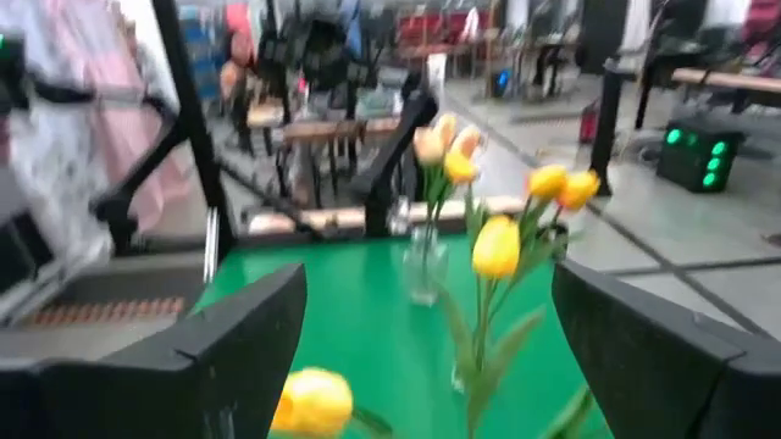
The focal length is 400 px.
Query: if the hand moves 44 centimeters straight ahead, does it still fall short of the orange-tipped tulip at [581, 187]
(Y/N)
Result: N
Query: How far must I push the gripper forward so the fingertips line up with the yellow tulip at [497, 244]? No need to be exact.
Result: 17 centimeters forward.
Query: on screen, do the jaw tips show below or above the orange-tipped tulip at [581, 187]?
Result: The jaw tips appear below the orange-tipped tulip at [581, 187] in the photo.
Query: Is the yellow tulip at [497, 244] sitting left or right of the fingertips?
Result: The yellow tulip at [497, 244]? right.
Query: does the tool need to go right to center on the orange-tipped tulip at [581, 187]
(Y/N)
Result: Y
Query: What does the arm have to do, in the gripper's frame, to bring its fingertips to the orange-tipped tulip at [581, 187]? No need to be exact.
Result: You'd move 18 centimeters right, 6 centimeters down and 29 centimeters forward.
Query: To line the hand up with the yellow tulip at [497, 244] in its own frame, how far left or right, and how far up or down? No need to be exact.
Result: To center the yellow tulip at [497, 244] on the tool axis, the gripper moves 7 centimeters right and 6 centimeters down.
